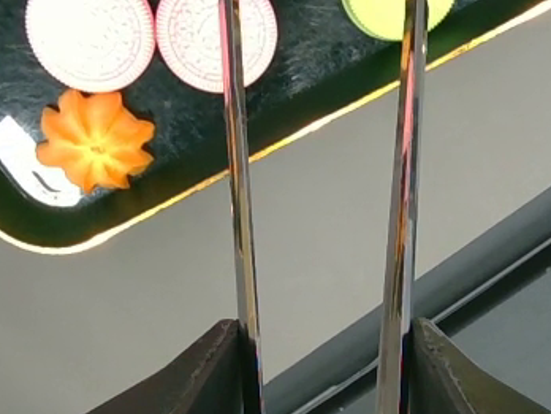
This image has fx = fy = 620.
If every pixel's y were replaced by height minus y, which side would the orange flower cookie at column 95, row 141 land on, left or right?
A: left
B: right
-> A: left
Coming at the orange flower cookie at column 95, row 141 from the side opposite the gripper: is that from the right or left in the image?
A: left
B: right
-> A: left
